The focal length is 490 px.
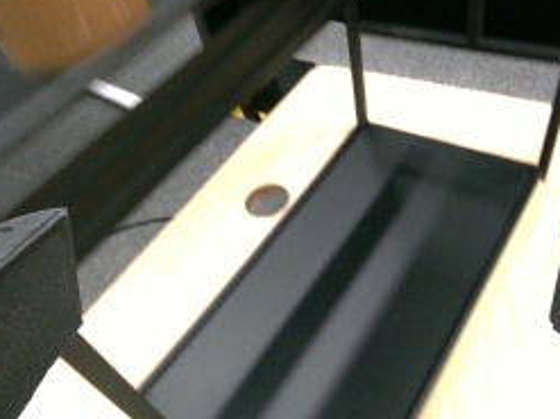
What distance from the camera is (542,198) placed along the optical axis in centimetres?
50.4

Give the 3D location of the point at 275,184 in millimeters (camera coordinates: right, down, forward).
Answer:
(-6, -31, 599)

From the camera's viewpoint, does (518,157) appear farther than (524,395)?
Yes

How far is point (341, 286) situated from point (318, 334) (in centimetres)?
5.4

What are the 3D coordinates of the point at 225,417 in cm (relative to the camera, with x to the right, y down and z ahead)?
(-4.6, 17.4, 41.1)

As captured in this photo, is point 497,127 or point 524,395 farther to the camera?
point 497,127

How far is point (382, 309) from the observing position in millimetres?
449

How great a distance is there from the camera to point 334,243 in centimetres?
51.0

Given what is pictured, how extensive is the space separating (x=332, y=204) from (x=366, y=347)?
0.567 feet

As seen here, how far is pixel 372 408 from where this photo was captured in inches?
15.50

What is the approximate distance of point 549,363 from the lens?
39.5 cm

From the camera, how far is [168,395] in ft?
1.426

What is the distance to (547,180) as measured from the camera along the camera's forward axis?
20.35 inches

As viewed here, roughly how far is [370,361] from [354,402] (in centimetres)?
3.7

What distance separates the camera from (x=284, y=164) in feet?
2.029

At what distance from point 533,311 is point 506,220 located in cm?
9.7

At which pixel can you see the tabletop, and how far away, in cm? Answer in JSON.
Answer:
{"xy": [266, 200], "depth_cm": 58.5}
